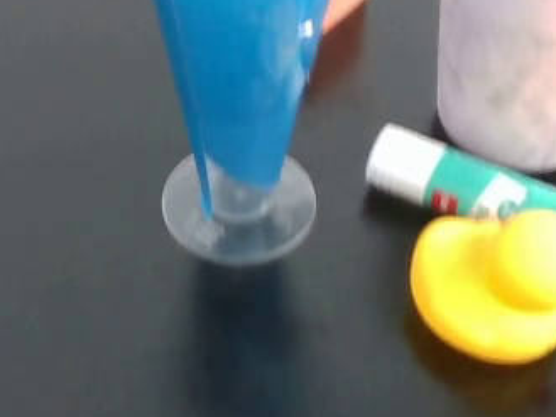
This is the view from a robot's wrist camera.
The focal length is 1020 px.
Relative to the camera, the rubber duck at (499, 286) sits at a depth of 288 millimeters.
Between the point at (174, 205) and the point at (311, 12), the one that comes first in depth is the point at (311, 12).
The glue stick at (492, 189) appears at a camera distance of 327 millimeters.
